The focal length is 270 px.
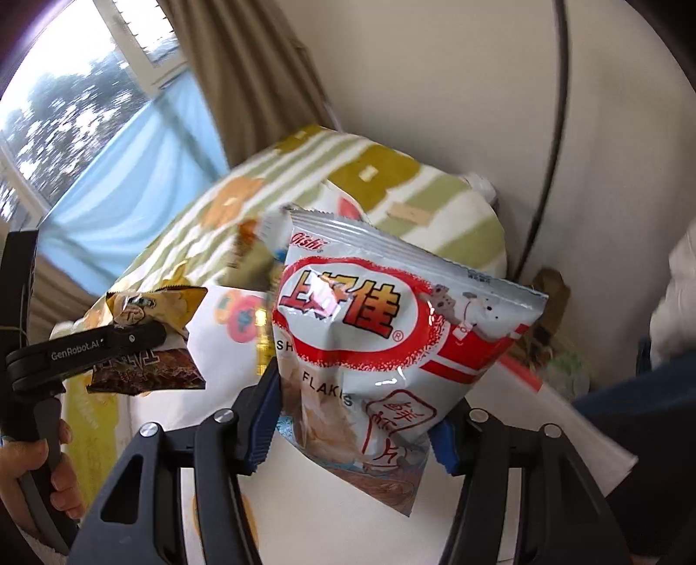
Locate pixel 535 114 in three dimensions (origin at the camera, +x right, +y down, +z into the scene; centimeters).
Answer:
(40.3, -39.1, 36.3)

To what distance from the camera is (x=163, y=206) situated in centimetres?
117.9

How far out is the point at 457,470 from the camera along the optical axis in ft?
0.217

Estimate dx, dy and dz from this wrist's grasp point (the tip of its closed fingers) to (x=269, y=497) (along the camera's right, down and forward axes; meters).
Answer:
(-0.072, 0.145, 0.053)

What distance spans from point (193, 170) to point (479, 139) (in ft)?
4.517

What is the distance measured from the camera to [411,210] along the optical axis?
0.535 m

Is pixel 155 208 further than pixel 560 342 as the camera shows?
Yes

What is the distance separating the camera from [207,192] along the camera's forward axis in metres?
1.025

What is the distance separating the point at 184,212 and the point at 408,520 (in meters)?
1.309

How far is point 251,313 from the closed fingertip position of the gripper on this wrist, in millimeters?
205

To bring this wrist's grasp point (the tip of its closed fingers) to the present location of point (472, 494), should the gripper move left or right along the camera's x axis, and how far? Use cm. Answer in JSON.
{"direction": "right", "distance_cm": 3.1}

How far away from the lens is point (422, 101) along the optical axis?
0.645 m

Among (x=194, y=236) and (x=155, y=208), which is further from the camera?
(x=155, y=208)

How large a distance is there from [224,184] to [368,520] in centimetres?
121.2

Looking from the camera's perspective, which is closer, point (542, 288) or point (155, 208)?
point (542, 288)

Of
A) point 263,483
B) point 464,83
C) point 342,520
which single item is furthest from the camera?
point 464,83

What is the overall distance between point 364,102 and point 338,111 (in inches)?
10.66

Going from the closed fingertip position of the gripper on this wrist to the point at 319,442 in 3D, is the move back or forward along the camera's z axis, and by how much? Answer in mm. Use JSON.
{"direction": "back", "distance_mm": 29}

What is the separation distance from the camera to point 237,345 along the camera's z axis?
11.09 inches

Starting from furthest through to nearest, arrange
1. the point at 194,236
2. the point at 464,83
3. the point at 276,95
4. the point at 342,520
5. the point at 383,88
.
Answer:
the point at 276,95, the point at 194,236, the point at 383,88, the point at 464,83, the point at 342,520

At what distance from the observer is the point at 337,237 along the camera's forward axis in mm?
88

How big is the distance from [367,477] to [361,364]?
6.5cm

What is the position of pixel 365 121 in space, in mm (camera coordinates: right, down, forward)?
(74, -761, 981)

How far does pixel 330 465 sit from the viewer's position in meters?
0.104

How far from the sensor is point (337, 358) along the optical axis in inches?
3.23

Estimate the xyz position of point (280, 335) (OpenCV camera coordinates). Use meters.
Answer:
(-0.025, 0.014, 0.095)

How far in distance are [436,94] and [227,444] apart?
0.854m
